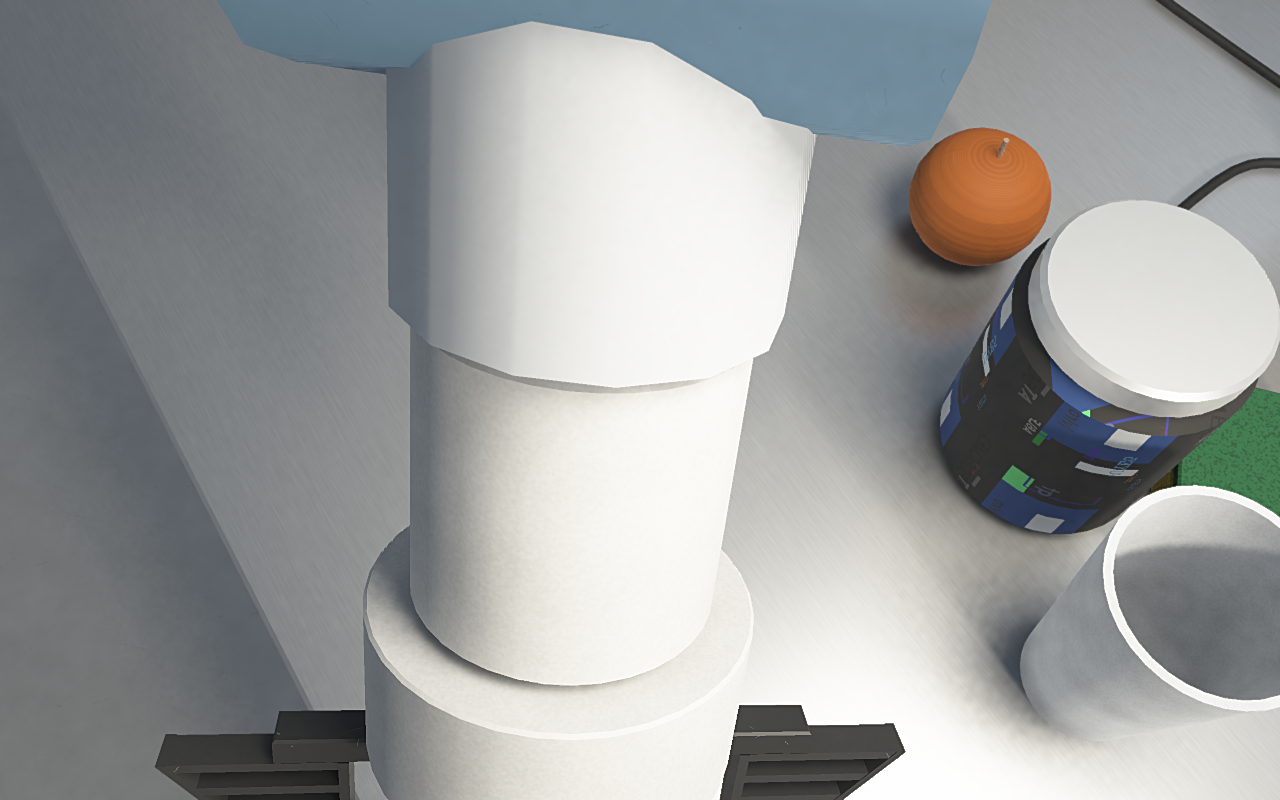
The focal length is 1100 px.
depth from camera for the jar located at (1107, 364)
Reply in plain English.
It's roughly 35.1 cm from the lens.
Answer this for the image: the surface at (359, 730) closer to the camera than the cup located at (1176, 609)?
Yes
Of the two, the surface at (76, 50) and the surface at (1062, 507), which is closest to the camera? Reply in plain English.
Looks like the surface at (1062, 507).
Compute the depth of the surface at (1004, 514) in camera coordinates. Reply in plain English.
I'd say 44.2 cm.
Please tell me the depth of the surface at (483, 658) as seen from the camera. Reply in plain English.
Approximately 17.6 cm.
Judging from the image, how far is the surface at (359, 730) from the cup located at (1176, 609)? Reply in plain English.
Estimated: 30.8 cm.
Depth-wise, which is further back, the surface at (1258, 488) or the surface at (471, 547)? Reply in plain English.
The surface at (1258, 488) is the farther one.
